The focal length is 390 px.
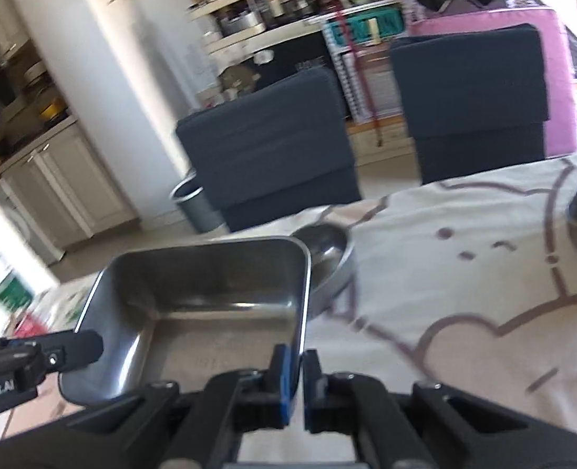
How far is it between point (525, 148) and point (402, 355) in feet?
2.699

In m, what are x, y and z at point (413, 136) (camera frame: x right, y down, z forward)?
(0.315, -0.252, 0.941)

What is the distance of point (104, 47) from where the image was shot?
1.725 m

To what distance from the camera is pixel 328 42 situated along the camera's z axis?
171.4cm

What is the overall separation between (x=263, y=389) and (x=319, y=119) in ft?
2.719

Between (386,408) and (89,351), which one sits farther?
(89,351)

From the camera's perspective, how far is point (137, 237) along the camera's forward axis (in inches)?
95.97

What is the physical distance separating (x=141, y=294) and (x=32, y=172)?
2.674 m

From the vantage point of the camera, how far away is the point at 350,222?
1.656ft

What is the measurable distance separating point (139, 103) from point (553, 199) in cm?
202.5

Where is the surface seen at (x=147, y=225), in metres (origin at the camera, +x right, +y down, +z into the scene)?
(-0.917, -0.067, 2.444)

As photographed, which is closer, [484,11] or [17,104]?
[484,11]

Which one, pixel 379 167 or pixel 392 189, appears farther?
pixel 379 167

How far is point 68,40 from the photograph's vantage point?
168.1cm

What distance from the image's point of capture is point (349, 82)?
1834mm

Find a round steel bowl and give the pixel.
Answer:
[332,252]

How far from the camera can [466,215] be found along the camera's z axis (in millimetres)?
437

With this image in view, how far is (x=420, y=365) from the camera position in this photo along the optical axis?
1.032 feet
